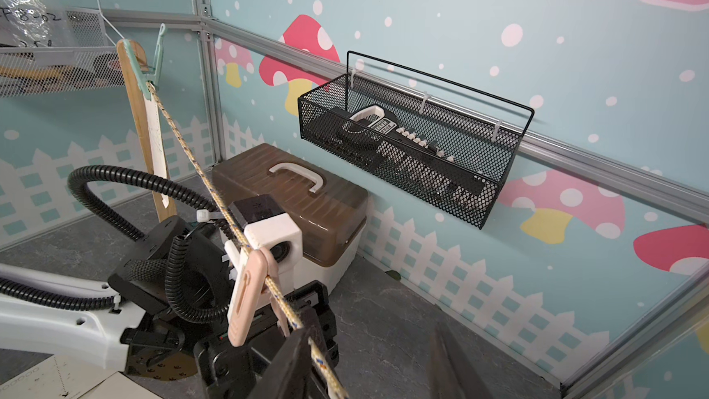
the pink clothespin located at (x=261, y=266) separation from fingertips - 9.3 centimetres
